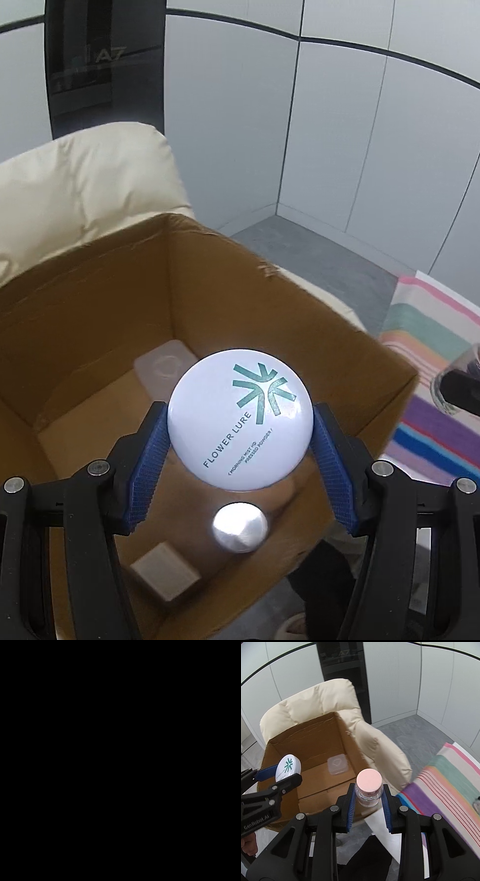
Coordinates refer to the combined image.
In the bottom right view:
What depth does the camera see the pink lid at x=369, y=787 at? Measure in cm. 8.4 cm
What depth does the camera see the cream padded chair at x=308, y=703 at? Measure in cm. 44.1 cm
What depth does the camera see the spot at pixel x=285, y=772 at? Measure in cm. 14.4 cm
What depth does the camera see the spot at pixel x=420, y=694 at? Measure in cm. 112.2 cm
What depth does the camera see the spot at pixel x=354, y=840 at? Measure in cm. 61.0 cm
What depth does the camera see the spot at pixel x=335, y=693 at? Measure in cm. 44.4 cm
If you measured from the camera, would the spot at pixel x=433, y=727 or the spot at pixel x=458, y=763 be closer? The spot at pixel x=458, y=763
Find the depth of the spot at pixel x=333, y=784. Measure in cm. 41.6 cm
